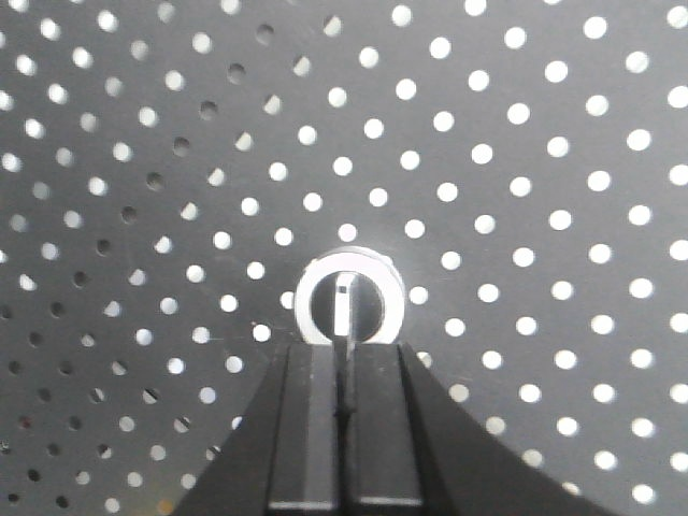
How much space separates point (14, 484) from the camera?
0.724 feet

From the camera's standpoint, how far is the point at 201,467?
208 millimetres

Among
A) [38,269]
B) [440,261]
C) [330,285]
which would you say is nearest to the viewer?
[330,285]

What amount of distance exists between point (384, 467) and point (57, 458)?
19.0 cm

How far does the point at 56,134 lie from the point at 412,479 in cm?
18.2

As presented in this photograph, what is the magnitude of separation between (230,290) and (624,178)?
140 millimetres

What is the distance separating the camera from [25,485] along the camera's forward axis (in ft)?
0.722

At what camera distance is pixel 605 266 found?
0.176m

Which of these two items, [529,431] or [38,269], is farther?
[38,269]

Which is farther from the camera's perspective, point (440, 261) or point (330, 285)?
point (440, 261)

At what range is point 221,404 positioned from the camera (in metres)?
0.203

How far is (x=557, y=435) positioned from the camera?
7.26 inches

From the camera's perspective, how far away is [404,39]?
178 millimetres

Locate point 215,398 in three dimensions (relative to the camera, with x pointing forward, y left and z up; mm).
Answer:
(203, 49, -60)

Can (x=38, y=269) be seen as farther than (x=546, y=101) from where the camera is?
Yes

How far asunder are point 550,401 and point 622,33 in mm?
122

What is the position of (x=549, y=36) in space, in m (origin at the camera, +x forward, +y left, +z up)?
(0.171, -0.066, 0.065)

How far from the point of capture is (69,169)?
0.653 feet

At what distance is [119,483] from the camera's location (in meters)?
0.214

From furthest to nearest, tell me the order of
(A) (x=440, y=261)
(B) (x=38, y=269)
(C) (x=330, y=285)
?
1. (B) (x=38, y=269)
2. (A) (x=440, y=261)
3. (C) (x=330, y=285)

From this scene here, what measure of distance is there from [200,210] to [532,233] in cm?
11.7

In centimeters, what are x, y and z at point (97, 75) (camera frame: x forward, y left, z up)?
(19.3, 8.9, 6.0)

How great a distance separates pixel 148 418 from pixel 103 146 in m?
0.105
